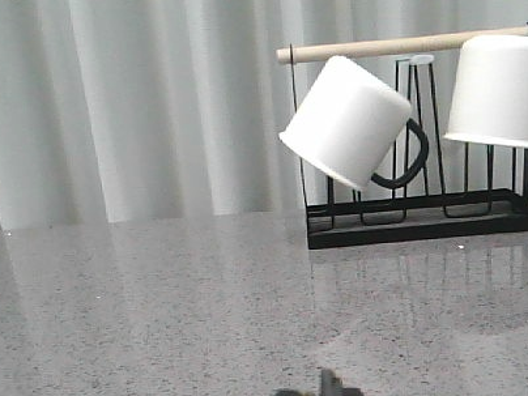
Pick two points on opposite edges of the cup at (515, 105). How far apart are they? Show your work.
Actual span ≈ 8.6 cm
Opposite edges: (511, 145), (524, 36)
Span in the image = √((524 - 511)² + (145 - 36)²) = 110 px
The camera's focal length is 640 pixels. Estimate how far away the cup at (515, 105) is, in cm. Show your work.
Distance from the camera = focal length × actual span / span in the image = 640 × 8.6 / 110 = 50.0 cm
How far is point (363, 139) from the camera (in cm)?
54.8
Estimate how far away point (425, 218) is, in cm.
67.6
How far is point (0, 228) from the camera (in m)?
0.811
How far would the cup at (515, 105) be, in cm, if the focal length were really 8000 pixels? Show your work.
Distance from the camera = focal length × actual span / span in the image = 8000 × 8.6 / 110 = 625.5 cm
